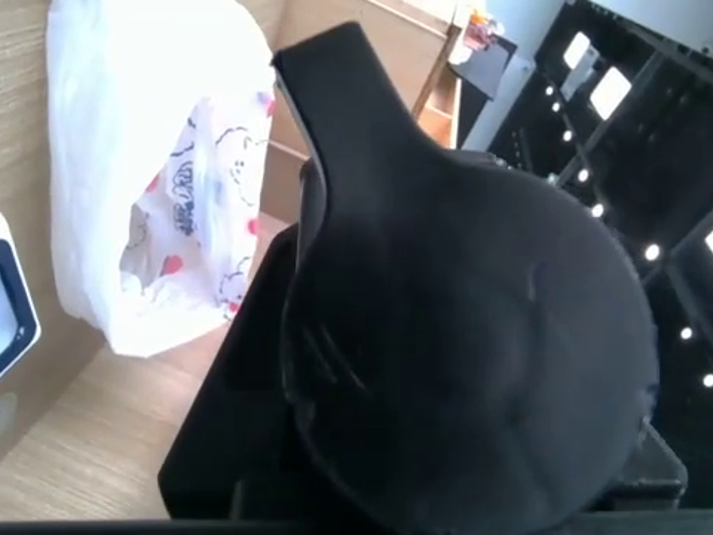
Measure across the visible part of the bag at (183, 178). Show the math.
Actual span ≈ 18.3 cm
Opposite edges: (51, 178), (262, 178)
Span in the image = 262 - 51 = 211 px
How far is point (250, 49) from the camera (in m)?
0.366
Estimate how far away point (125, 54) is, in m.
0.299
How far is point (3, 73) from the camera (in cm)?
28.9
